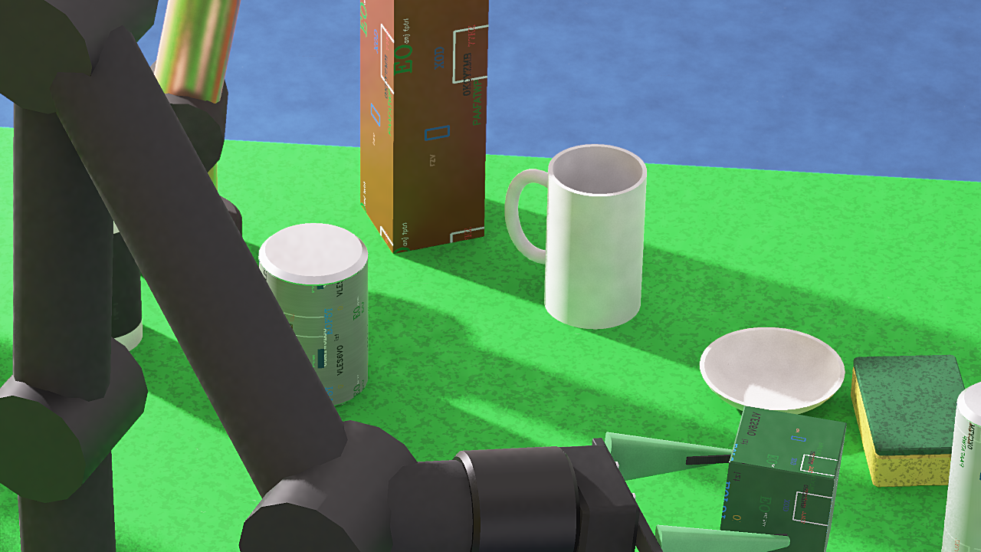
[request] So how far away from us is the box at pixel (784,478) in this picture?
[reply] 211 centimetres
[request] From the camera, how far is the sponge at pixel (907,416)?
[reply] 259 centimetres
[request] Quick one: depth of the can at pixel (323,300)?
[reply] 259 centimetres
